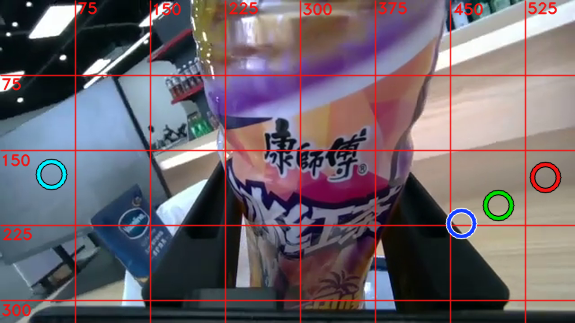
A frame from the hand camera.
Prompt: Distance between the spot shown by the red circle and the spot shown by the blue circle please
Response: 11.5 cm.

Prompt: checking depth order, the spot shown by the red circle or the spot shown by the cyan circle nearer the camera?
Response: The spot shown by the red circle.

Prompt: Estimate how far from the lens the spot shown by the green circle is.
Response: 34.2 cm.

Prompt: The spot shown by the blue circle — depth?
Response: 34.6 cm.

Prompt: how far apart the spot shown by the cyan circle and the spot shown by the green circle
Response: 83.7 cm.

